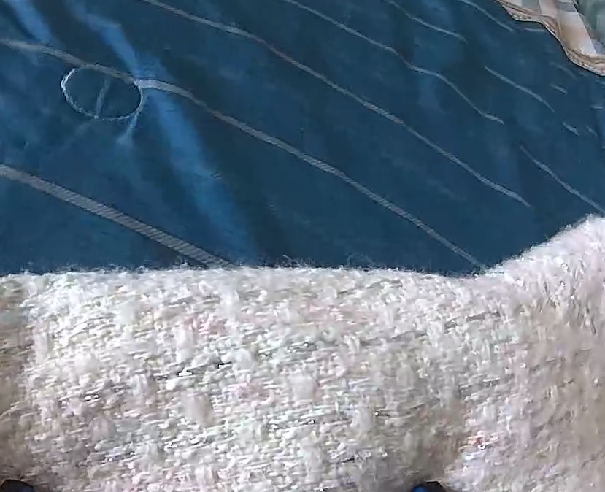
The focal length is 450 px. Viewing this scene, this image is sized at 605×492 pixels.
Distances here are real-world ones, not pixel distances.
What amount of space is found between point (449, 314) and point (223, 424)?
7.1 centimetres

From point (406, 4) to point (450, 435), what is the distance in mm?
315

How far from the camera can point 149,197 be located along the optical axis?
151mm

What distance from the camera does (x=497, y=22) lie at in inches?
15.80

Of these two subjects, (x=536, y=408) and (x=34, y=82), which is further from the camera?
(x=34, y=82)

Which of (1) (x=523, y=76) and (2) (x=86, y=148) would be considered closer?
(2) (x=86, y=148)

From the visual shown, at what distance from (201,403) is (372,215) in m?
0.12

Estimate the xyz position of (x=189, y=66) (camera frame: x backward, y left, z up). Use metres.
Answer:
(-0.184, 0.045, 0.082)

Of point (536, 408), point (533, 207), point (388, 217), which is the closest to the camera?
point (536, 408)

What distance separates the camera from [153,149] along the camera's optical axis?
0.16 meters

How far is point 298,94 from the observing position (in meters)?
0.20

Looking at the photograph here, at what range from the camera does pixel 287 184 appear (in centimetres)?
17.5

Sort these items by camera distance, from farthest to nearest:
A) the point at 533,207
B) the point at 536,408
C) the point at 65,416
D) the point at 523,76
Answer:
the point at 523,76 → the point at 533,207 → the point at 536,408 → the point at 65,416

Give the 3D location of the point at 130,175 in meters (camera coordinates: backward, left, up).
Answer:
(-0.152, 0.060, 0.027)

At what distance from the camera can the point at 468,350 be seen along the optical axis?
12.2 centimetres

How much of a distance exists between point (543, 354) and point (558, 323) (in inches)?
0.56

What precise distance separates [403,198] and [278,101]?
7.0 centimetres

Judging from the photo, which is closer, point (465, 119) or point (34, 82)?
point (34, 82)

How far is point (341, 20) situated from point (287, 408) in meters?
0.24

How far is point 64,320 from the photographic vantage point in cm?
10.0

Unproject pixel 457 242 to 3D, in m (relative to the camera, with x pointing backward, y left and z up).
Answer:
(-0.210, -0.076, 0.004)

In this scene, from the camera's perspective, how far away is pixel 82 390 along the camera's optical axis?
0.306 feet

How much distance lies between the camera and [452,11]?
35.0 centimetres
